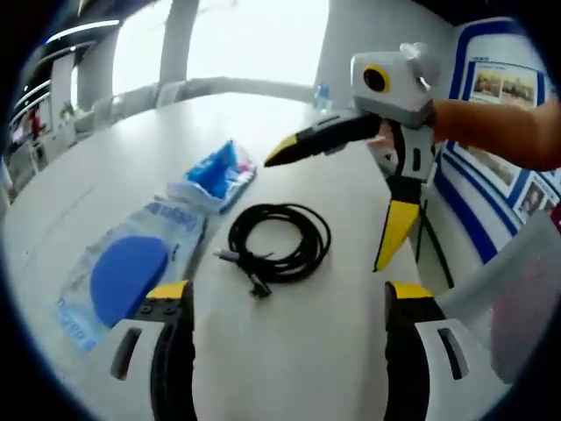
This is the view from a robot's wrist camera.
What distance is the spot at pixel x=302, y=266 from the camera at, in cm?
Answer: approx. 18.2 cm
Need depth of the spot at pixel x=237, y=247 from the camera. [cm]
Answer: approx. 17.7 cm
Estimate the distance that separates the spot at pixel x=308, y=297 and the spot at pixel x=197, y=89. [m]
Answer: approx. 2.717 m
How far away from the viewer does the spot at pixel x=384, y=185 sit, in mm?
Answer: approx. 374 mm
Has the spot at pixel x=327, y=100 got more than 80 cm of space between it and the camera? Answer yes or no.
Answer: yes
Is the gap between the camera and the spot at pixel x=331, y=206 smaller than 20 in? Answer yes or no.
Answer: yes
